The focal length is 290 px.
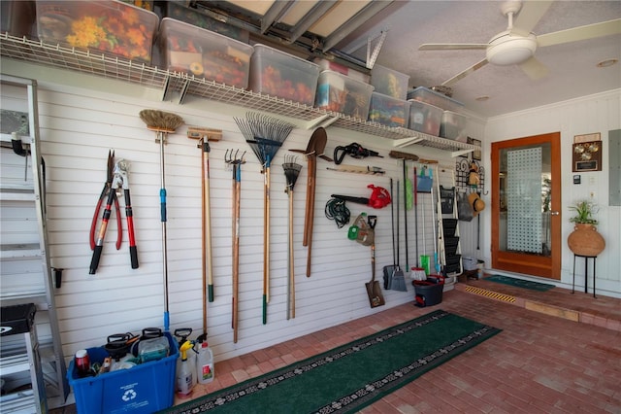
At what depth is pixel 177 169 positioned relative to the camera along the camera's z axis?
2.29 meters

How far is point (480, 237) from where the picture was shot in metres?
5.46

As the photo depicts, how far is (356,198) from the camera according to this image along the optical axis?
11.0 ft

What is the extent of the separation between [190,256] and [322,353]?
1.49 m

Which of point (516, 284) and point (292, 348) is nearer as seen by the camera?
point (292, 348)

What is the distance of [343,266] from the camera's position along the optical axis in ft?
10.9

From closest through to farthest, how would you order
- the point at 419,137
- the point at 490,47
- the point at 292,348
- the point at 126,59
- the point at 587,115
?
the point at 126,59
the point at 490,47
the point at 292,348
the point at 419,137
the point at 587,115

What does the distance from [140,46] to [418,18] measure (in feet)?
7.46

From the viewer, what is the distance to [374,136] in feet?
11.6

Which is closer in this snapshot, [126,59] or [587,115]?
[126,59]

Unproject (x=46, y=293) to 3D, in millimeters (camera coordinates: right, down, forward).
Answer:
(-1638, 538, 1775)

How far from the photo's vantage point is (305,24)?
2.34 metres

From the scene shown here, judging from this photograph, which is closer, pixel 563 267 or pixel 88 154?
pixel 88 154

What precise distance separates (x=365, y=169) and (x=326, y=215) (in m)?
0.79

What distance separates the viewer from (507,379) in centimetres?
228

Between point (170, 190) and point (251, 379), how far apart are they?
162 cm

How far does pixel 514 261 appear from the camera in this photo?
5.07 meters

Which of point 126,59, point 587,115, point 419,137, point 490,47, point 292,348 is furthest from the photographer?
point 587,115

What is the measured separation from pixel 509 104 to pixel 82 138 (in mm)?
5642

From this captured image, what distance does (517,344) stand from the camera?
285 cm

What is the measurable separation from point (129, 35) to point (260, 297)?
2234 millimetres

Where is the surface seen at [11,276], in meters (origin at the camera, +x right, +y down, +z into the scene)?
(-1.85, 0.43, 1.77)

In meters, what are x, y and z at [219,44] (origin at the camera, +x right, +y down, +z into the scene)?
(-0.66, -1.18, 2.08)
